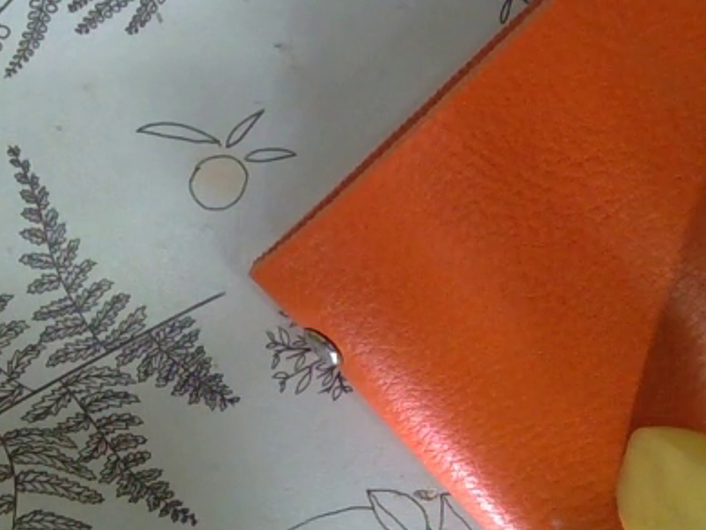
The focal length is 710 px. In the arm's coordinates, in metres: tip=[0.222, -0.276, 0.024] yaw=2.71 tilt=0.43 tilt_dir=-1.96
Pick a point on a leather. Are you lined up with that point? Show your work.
Leather: pixel (581, 257)
Going straight down, the gripper lands at: (268, 442)
Gap right in the picture ~ 0.039 m
Gap up in the picture ~ 0.028 m
Picture right, in the arm's axes = (cos(yaw), sin(yaw)) = (cos(2.71), sin(2.71)) = (-0.908, 0.418)
Picture up, in the arm's axes = (-sin(yaw), cos(yaw)) = (-0.418, -0.908)
Move = gap right * picture right + gap up * picture up = 0.039 * (-0.908, 0.418) + 0.028 * (-0.418, -0.908) = (-0.047, -0.009) m
Target = tip + move = (0.222, -0.276) + (-0.047, -0.009) = (0.175, -0.285) m
Distance to move = sqrt((-0.047)**2 + (-0.009)**2) = 0.048 m
Lined up (within 0.02 m)? 0.048 >= 0.02, so no
